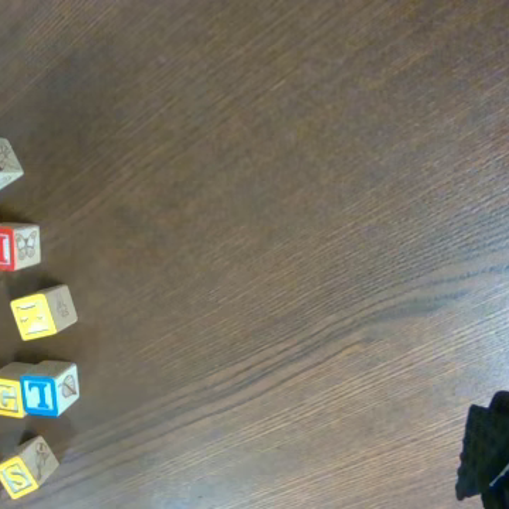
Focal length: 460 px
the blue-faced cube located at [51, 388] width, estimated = 4.1 cm
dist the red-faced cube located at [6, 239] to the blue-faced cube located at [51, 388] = 11.2 cm
